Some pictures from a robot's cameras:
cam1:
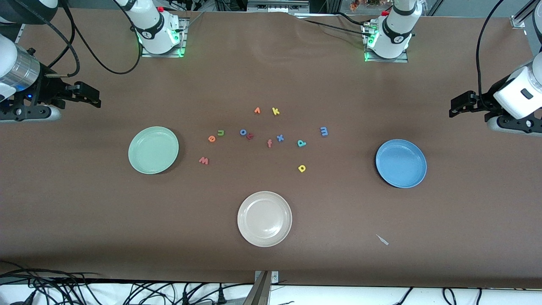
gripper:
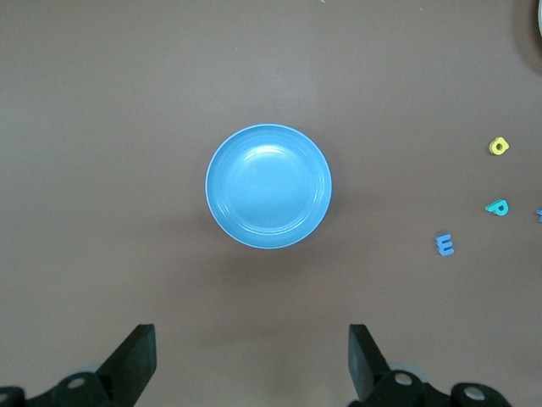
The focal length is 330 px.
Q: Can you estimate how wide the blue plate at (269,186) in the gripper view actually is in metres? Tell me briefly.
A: roughly 0.200 meters
